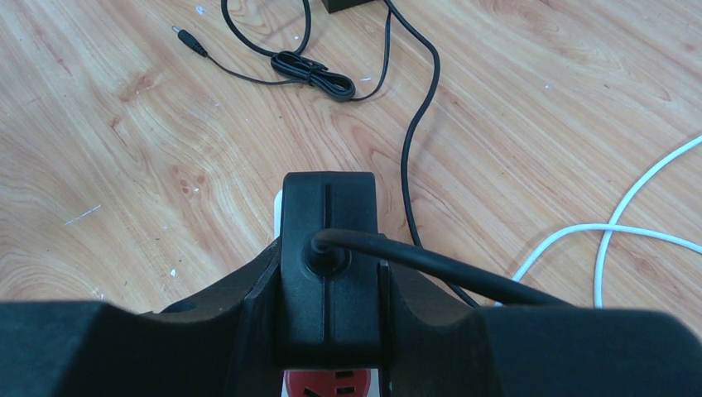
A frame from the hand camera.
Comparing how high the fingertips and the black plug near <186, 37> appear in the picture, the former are lower.
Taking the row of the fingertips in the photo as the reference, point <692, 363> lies below it.
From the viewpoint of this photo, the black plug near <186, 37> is 24.1 cm away.
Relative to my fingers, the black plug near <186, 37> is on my left.
